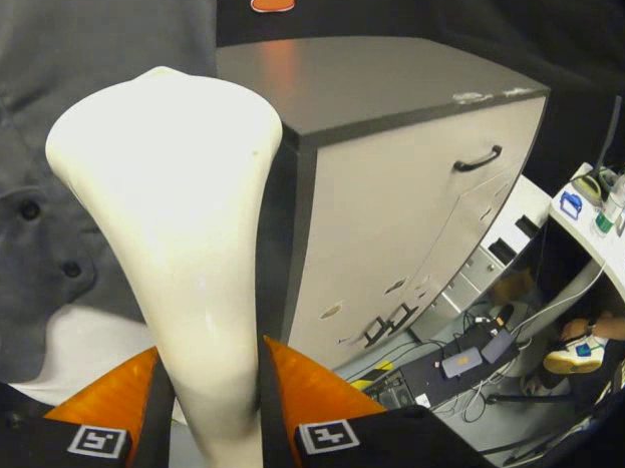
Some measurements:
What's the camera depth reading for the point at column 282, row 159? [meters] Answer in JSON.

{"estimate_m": 0.230}

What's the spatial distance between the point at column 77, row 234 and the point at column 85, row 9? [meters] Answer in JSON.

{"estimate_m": 0.203}

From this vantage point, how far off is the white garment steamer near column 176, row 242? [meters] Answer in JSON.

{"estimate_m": 0.106}

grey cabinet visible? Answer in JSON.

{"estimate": true}

